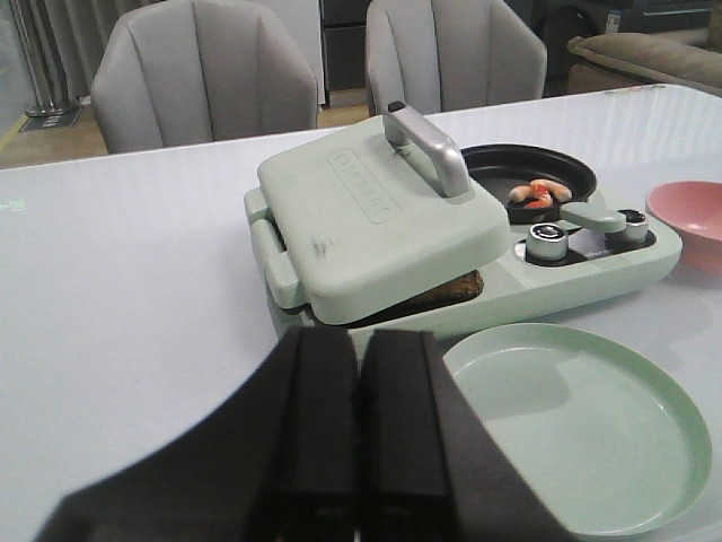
1. For my depth test, please say which of the point at <299, 434> and the point at <470, 120> is the farther object.
The point at <470, 120>.
2. For my depth test, please say which of the point at <451, 471> and the point at <634, 138> is the farther object.
The point at <634, 138>.
3. camera to the point at <439, 63> distance pls
Answer in mm.
1448 mm.
4. please estimate depth for the point at <597, 169>
Answer in mm.
775 mm.
5. What distance is the point at <403, 335> from the camera at? Answer in mm.
111 mm.
